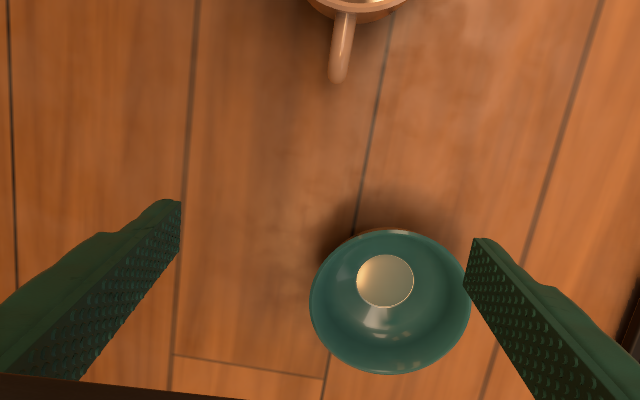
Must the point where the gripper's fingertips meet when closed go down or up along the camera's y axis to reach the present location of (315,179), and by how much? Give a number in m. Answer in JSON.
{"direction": "up", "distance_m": 0.035}

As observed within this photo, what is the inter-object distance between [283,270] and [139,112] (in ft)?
0.52

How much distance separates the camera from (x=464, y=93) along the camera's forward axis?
0.32 meters

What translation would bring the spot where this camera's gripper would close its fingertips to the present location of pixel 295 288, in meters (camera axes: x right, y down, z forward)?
(-0.022, 0.050, 0.158)

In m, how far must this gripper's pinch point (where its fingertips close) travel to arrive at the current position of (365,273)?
0.15

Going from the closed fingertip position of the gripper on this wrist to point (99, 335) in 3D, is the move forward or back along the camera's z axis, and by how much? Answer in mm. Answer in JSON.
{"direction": "back", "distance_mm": 77}

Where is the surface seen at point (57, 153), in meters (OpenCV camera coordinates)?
(-0.195, -0.035, 0.344)

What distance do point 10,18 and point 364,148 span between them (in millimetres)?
260

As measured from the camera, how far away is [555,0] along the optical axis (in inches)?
11.78

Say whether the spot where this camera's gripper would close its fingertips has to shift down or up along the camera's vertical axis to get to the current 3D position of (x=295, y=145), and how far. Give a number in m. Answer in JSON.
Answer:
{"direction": "up", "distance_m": 0.059}

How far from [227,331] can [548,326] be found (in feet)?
0.95

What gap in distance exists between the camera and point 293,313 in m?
0.37

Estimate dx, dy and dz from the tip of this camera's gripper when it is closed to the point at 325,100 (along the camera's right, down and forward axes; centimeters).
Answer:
(0.1, -8.9, 11.6)

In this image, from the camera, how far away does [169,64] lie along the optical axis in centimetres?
32.2

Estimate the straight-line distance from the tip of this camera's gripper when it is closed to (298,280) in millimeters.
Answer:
163

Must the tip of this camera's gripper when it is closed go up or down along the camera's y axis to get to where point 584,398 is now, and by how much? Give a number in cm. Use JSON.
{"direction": "down", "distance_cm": 3.0}

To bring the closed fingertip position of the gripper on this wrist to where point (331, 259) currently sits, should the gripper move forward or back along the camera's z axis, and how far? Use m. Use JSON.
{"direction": "forward", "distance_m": 0.100}

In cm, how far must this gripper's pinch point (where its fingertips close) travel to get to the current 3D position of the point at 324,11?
14.3

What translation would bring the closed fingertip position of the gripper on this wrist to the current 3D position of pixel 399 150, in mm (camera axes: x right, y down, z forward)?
(54, -55, 124)

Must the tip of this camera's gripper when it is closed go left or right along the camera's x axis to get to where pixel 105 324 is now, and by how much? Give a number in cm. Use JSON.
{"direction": "left", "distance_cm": 6.4}
